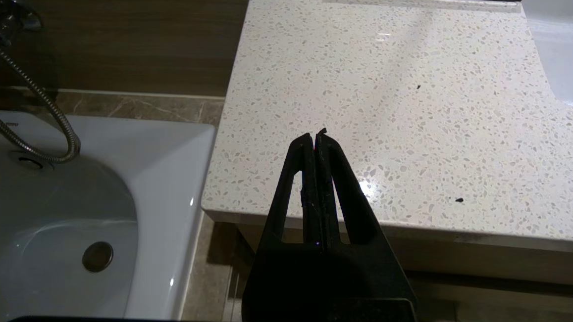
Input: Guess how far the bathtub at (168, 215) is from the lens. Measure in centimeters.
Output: That's 49.6 cm.
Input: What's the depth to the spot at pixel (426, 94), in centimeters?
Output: Roughly 31.1 cm from the viewpoint.
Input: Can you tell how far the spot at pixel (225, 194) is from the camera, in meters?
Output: 0.272 m.
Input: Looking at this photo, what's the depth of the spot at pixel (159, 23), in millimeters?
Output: Approximately 483 mm.
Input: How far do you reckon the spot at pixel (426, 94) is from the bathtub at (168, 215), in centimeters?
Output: My estimate is 39.9 cm.
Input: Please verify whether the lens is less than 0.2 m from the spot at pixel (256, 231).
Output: no
